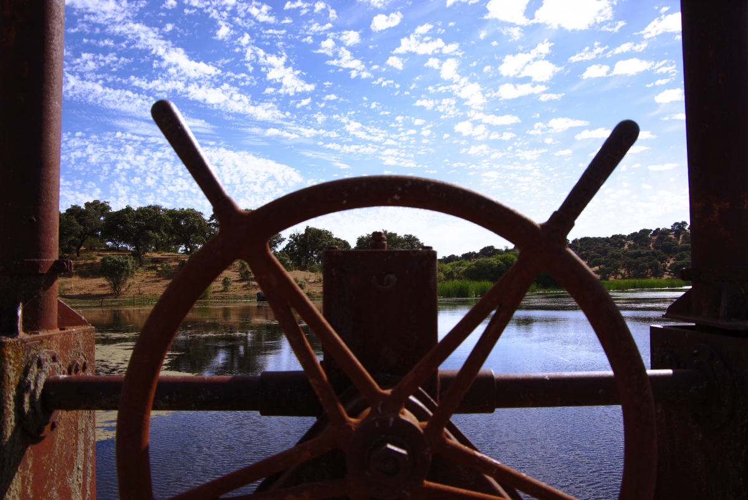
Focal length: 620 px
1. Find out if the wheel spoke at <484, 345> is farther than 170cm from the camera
no
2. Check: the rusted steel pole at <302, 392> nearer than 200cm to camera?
yes
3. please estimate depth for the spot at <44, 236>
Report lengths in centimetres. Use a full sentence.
From where the picture was taken, the spot at <44, 236> is about 85.5cm away.
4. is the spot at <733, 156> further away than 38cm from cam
yes
